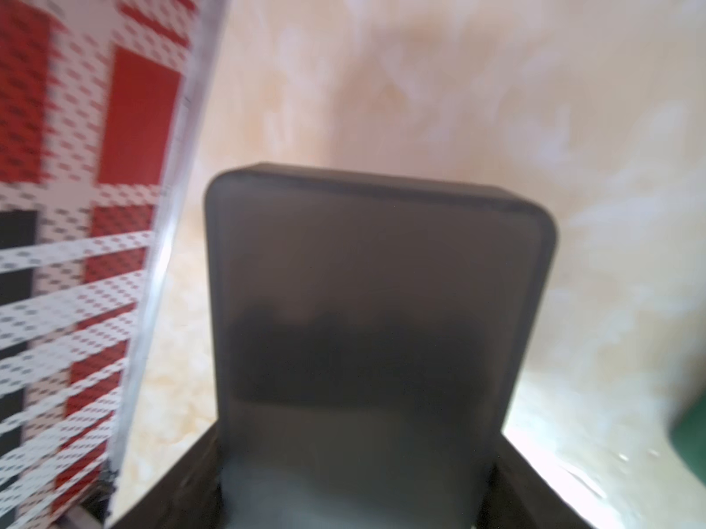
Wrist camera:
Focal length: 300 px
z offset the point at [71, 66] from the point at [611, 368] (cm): 2.4
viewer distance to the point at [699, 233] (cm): 8.9
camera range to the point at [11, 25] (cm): 10.7
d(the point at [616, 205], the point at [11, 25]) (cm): 21.8
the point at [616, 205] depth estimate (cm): 9.3
